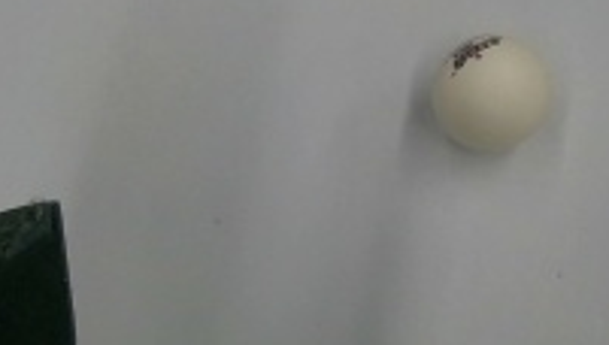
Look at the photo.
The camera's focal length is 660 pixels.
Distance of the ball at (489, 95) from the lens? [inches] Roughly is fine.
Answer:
8 in
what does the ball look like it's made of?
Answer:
Probably plastic
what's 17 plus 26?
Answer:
43
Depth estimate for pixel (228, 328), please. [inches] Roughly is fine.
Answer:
10 in
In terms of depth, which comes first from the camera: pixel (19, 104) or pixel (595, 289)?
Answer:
Pixel (595, 289)
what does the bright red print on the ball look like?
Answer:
The print is black, not red
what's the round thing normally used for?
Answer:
It looks like a ping pong ball, which is used for playing table tennis.
